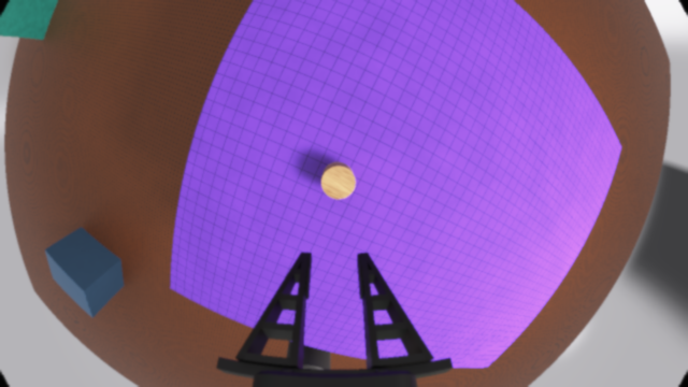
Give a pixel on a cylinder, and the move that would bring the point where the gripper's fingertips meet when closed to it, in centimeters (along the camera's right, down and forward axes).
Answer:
[338,181], offset (0.0, -5.0, 10.8)

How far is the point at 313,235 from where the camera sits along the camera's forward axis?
11.54 inches

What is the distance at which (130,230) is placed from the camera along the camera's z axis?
113.6 centimetres

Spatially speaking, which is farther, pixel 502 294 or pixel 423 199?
pixel 502 294

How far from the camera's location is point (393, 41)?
0.755ft

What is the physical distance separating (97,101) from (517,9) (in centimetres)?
199.0

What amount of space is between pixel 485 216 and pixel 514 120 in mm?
141

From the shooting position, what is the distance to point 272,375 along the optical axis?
6.1cm

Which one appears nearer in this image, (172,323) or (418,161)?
(418,161)

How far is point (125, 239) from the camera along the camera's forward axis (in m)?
1.152

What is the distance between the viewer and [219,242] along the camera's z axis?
291 mm

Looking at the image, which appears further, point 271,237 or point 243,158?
point 271,237

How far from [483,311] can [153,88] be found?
1597 millimetres

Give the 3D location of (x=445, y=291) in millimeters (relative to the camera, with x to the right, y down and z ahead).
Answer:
(160, 155, 333)

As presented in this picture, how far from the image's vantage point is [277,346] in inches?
56.55

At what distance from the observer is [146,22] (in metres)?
0.783

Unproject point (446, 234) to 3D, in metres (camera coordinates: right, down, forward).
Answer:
(0.139, 0.056, 0.303)

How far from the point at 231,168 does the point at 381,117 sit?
0.601 ft
